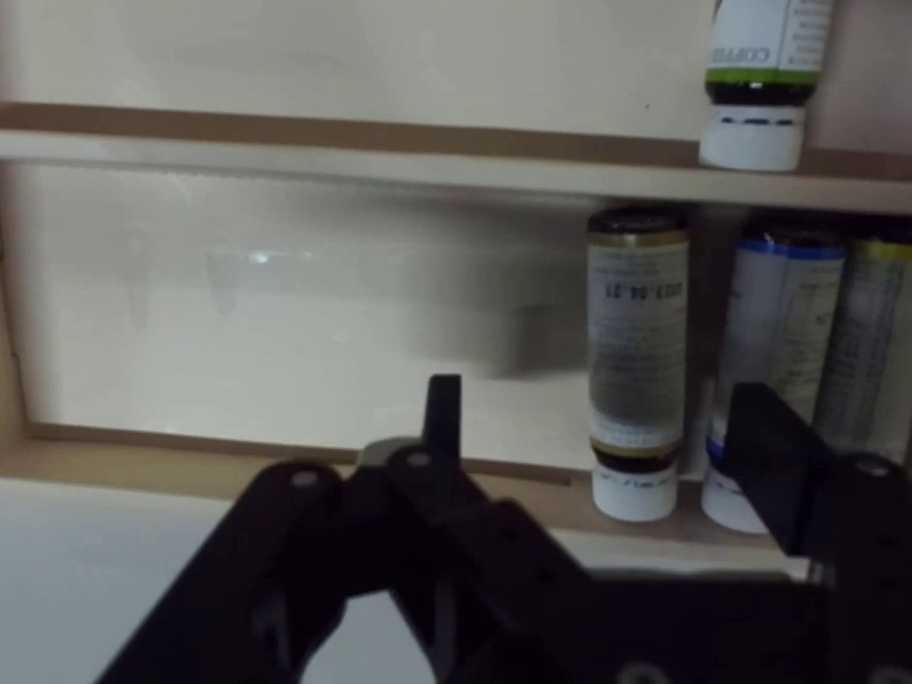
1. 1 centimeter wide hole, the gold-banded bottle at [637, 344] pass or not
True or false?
false
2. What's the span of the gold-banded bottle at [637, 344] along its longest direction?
8 centimeters
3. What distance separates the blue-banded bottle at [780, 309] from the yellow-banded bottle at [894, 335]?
3 centimeters
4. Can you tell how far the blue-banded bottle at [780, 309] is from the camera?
16 centimeters
